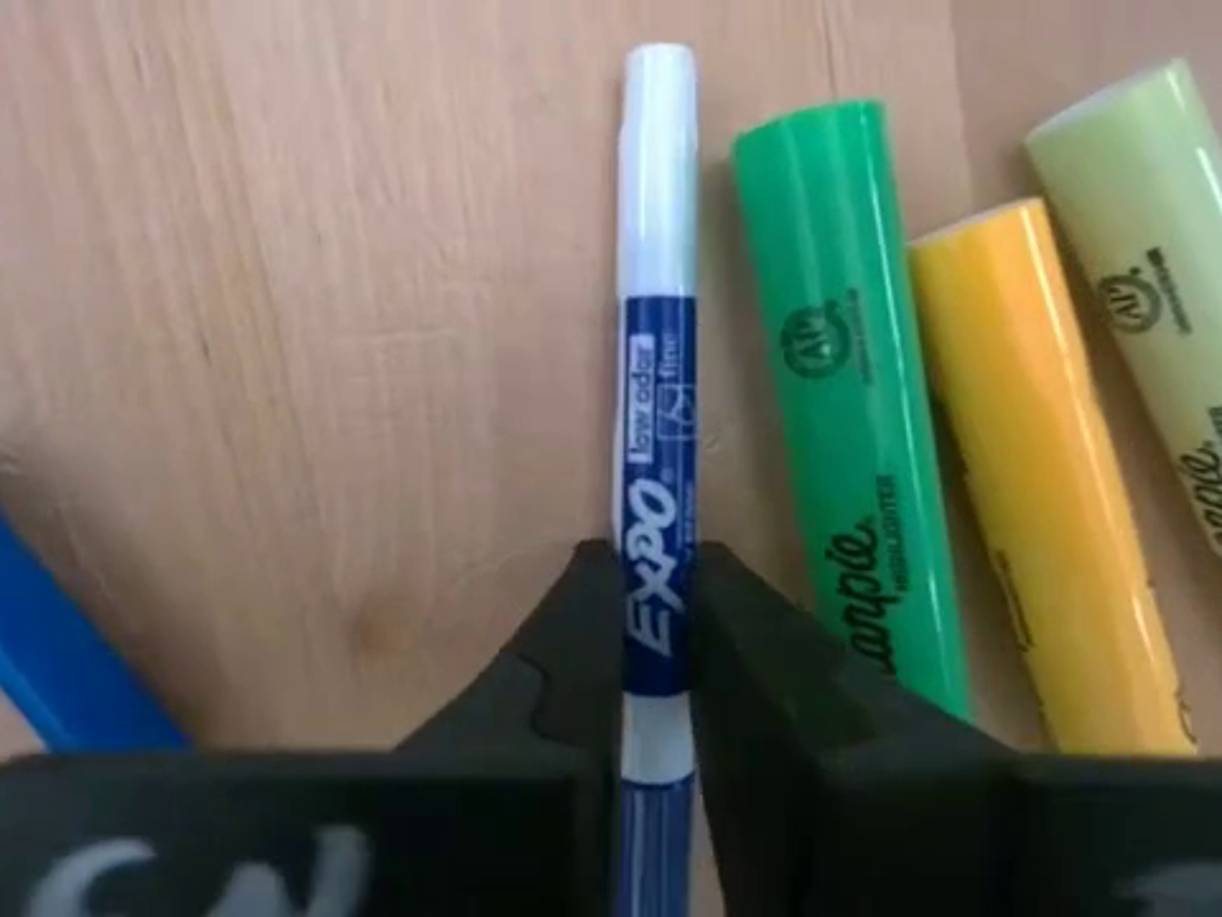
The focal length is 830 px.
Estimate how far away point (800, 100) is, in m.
0.10
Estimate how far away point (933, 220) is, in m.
0.10
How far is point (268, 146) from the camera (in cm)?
9.1
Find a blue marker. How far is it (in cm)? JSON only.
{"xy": [658, 421], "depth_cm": 9.2}
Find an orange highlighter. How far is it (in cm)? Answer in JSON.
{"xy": [1006, 365], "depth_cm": 8.8}
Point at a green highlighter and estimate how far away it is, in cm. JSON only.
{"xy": [810, 161], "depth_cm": 8.0}
